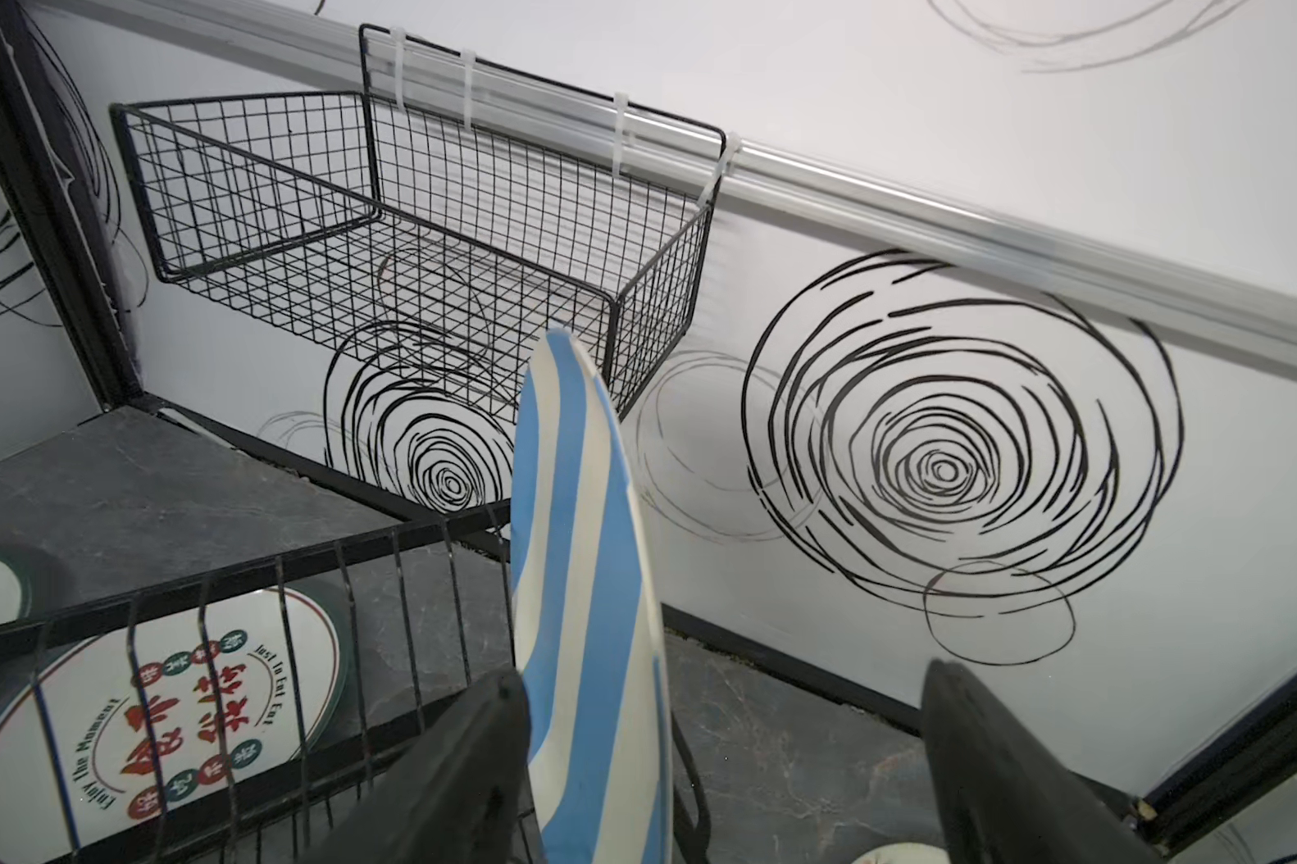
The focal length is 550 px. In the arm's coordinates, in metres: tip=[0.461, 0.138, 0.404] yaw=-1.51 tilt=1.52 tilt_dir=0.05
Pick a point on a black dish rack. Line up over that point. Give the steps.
Black dish rack: at (480, 211)
Where the gripper would land: (667, 855)
Error right in the image ≈ -0.173 m
Error up in the image ≈ 0.372 m
Image right, in the arm's axes = (cos(yaw), sin(yaw)) = (cos(-1.51), sin(-1.51)) = (0.061, -0.998)
Image up, in the arm's axes = (-sin(yaw), cos(yaw)) = (0.998, 0.061)
Move = error right * image right + error up * image up = -0.173 * (0.061, -0.998) + 0.372 * (0.998, 0.061) = (0.361, 0.195) m
New position = tip + move = (0.461, 0.138) + (0.361, 0.195) = (0.822, 0.333) m
Distance to move = sqrt(0.361^2 + 0.195^2) = 0.410 m
Lined up already (within 0.02 m)? 0.410 >= 0.02, so no
